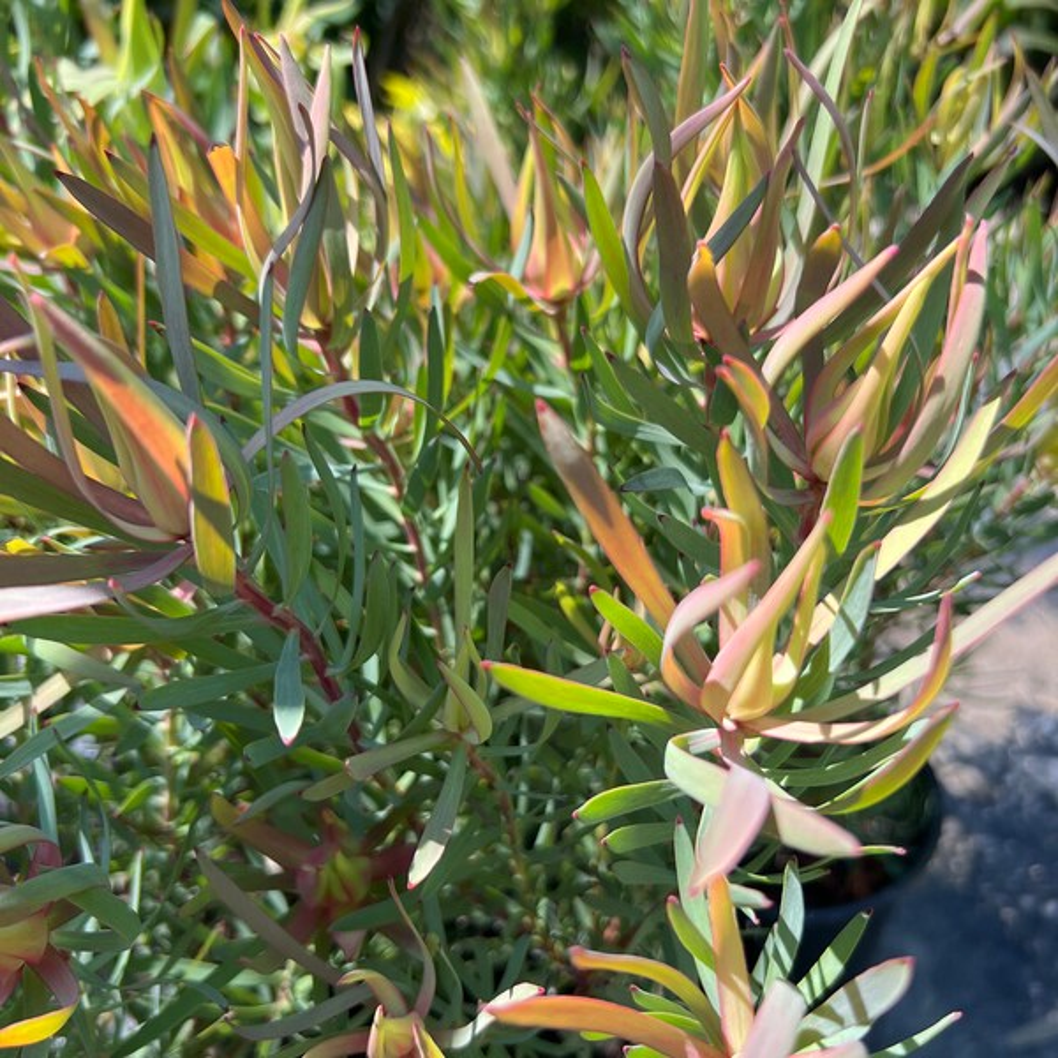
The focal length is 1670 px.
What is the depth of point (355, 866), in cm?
57.1
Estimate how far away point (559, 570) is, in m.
0.741
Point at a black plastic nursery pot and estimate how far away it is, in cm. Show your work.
Location: (866, 873)
Edge pixels: (794, 976), (940, 787)
Apparent size = sqrt((940 - 794)**2 + (976 - 787)**2) = 239 px
Physical size ~ 13.3 cm
Depth = focal length * physical size / apparent size = 1670 * 13.3 / 239 = 92.9 cm
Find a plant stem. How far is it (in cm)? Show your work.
Location: (290, 625)
Edge pixels: (237, 572), (344, 695)
Apparent size = sqrt((344 - 237)**2 + (695 - 572)**2) = 163 px
Physical size ~ 5.1 cm
Depth = focal length * physical size / apparent size = 1670 * 5.1 / 163 = 52.3 cm
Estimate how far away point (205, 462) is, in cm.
43.3
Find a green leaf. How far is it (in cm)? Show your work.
Location: (170, 275)
Edge pixels: (152, 138), (191, 399)
Apparent size = sqrt((191 - 152)**2 + (399 - 138)**2) = 264 px
Physical size ~ 7.6 cm
Depth = focal length * physical size / apparent size = 1670 * 7.6 / 264 = 48.1 cm
